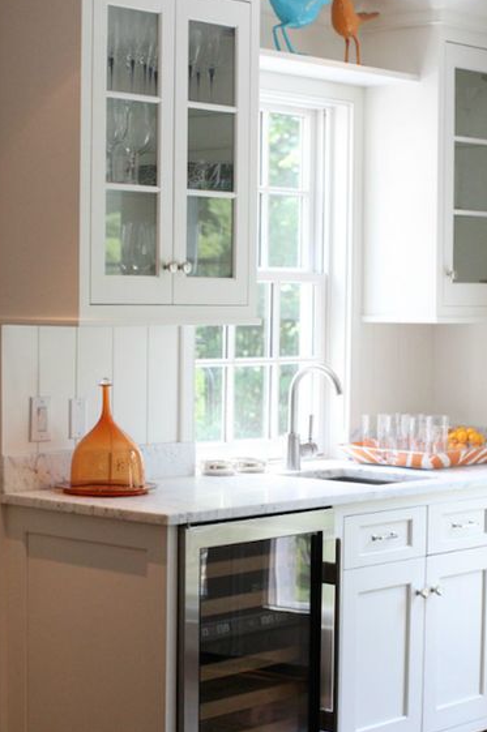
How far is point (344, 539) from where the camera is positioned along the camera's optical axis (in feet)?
13.7

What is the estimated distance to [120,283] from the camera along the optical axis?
3.88 m

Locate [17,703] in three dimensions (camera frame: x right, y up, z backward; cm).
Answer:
(-62, -92, -406)

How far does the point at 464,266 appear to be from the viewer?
511 centimetres

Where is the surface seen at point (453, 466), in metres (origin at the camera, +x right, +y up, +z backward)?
(0.69, -0.33, -4.90)

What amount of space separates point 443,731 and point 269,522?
1093 mm

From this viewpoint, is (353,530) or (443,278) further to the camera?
(443,278)

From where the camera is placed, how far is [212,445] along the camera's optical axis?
191 inches

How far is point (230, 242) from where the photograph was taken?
4.16 metres

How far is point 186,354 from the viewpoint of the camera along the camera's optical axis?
4.45 meters

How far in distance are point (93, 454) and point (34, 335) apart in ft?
1.21

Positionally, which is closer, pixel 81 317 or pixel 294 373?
pixel 81 317

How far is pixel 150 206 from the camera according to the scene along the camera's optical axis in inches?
156

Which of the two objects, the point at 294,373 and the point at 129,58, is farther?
the point at 294,373

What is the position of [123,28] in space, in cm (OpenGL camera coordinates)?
(-31, 87, -387)

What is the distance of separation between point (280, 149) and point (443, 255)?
65cm

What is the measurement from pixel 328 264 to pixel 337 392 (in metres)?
0.69

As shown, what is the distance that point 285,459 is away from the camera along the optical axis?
4.92 metres

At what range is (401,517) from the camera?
14.3ft

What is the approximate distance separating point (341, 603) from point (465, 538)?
61 centimetres

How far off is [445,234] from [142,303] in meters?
1.46
